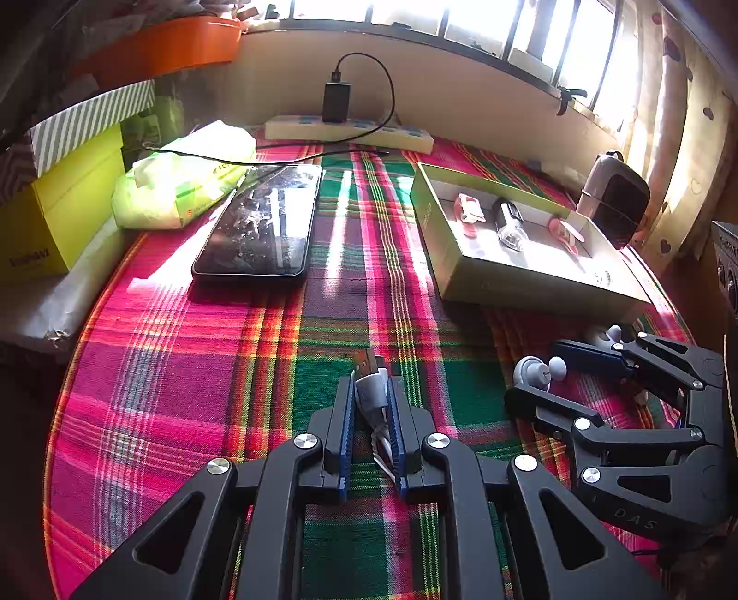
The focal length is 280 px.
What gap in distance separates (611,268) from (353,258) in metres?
0.294

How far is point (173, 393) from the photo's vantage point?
4.34 inches

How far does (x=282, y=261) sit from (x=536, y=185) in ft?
1.609

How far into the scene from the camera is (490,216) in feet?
0.866

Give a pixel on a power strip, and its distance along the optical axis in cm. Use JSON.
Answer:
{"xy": [346, 132], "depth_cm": 35.2}

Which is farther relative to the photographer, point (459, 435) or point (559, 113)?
point (559, 113)

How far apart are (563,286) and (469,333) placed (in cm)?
8.0

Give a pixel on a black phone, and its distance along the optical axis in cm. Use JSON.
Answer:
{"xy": [263, 226], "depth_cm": 18.2}

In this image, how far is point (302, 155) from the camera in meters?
0.309

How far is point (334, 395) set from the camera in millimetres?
127

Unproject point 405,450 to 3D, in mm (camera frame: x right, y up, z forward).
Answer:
(11, -39, 75)

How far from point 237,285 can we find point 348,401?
10.2 cm

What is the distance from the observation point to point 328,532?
0.286 ft

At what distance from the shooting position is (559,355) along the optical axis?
0.149 meters

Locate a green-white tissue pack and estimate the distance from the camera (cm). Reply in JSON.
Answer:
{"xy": [185, 180], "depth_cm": 16.8}

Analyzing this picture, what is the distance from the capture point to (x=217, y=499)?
5.2cm

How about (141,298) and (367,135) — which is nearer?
(141,298)

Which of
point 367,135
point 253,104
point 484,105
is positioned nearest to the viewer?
point 367,135

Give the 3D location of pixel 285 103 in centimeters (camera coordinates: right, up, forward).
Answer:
(-15.4, 38.8, 40.3)

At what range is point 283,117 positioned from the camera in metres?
0.367
